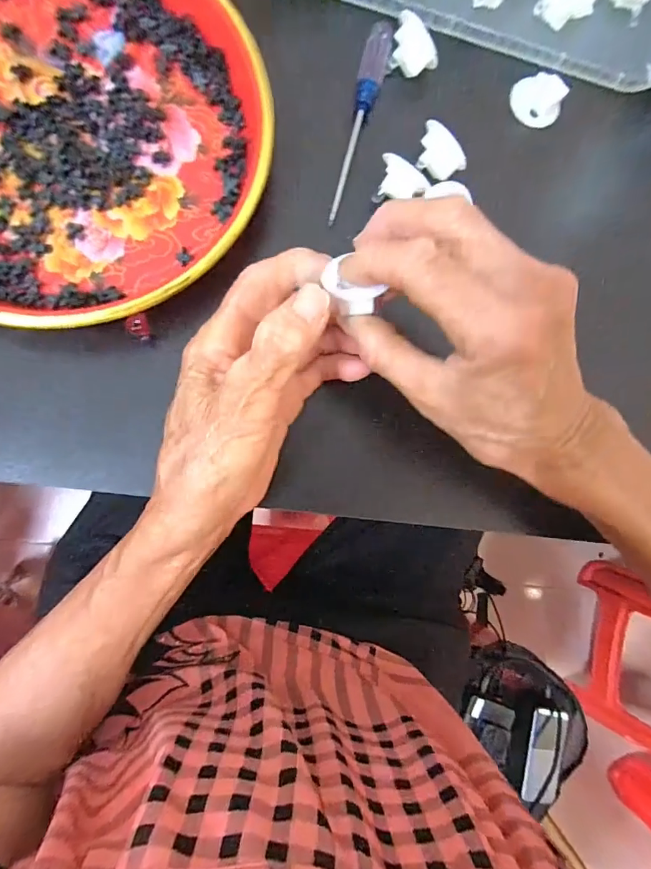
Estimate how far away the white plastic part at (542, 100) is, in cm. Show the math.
Opposite edges: (509, 93), (568, 93)
Real size across the view ≈ 3.8 cm
Size in the image = 568 - 509 = 59 px
Focal length ≈ 450 px
Distance from the camera = focal length * real size / size in the image = 450 * 3.8 / 59 = 29.0 cm
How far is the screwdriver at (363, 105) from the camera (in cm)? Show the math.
Opposite edges: (376, 23), (335, 218)
Real size across the view ≈ 12.3 cm
Size in the image = sqrt((376 - 335)^2 + (218 - 23)^2) = 199 px
Distance from the camera = focal length * real size / size in the image = 450 * 12.3 / 199 = 27.8 cm
